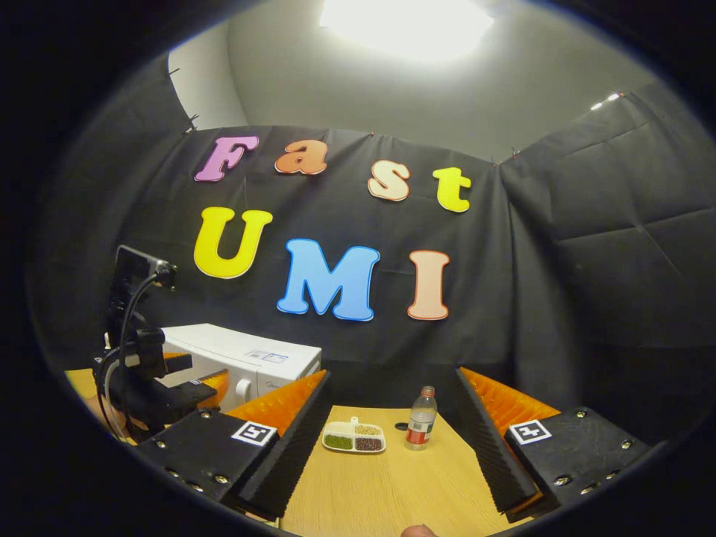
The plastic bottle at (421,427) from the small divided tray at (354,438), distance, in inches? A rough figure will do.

7 in

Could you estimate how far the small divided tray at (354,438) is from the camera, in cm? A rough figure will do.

44 cm

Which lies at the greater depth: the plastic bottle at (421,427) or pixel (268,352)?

Pixel (268,352)

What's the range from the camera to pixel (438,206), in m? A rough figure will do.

0.94 m

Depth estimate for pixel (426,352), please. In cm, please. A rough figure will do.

79 cm

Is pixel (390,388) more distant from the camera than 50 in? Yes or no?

No

